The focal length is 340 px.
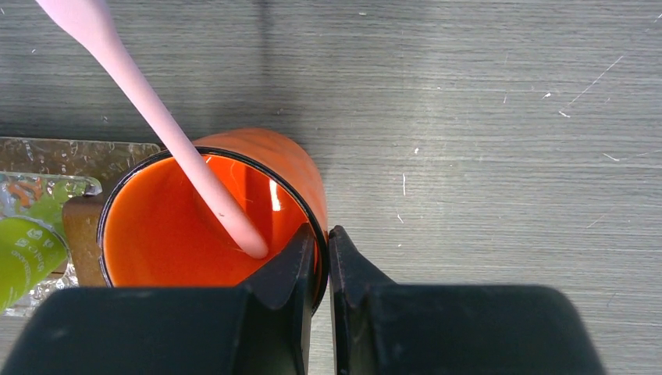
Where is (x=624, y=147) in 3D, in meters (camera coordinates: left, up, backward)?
(-0.198, 0.030, -0.222)

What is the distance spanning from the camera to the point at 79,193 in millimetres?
209

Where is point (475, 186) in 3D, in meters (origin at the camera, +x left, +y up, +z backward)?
(-0.103, 0.004, -0.235)

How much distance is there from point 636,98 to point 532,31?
3.24 inches

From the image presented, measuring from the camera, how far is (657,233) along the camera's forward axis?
0.802ft

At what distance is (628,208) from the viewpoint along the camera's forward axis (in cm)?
23.8

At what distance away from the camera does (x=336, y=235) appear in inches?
5.01

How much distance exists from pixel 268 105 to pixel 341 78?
4.9cm

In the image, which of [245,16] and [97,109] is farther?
[97,109]

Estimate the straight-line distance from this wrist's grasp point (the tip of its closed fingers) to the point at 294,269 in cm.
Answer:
5.5

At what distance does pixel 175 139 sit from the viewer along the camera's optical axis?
0.113 metres

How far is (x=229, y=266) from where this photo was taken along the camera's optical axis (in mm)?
172

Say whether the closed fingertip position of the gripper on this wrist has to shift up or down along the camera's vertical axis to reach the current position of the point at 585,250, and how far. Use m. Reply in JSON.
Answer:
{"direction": "down", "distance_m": 0.026}

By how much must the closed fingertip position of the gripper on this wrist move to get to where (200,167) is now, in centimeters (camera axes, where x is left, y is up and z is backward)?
(4.1, 2.6, 3.3)

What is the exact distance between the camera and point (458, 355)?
31 millimetres

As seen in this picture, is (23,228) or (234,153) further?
(23,228)

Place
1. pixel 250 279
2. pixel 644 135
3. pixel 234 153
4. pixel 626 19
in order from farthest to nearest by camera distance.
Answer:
1. pixel 644 135
2. pixel 626 19
3. pixel 234 153
4. pixel 250 279

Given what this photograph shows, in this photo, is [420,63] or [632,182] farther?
[632,182]

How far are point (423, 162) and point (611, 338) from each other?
23.1cm

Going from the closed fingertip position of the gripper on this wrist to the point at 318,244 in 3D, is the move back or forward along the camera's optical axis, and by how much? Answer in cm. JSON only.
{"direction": "back", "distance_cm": 2.1}

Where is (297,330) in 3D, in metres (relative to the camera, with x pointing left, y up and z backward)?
(0.007, -0.034, -0.083)

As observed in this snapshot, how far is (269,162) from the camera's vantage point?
12.5 centimetres

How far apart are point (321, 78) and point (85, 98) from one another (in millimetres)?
155

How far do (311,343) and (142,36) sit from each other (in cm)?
26.1

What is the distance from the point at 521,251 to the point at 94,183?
0.300 metres

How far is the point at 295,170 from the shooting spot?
0.145m

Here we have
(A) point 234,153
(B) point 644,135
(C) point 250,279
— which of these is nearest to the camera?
(C) point 250,279
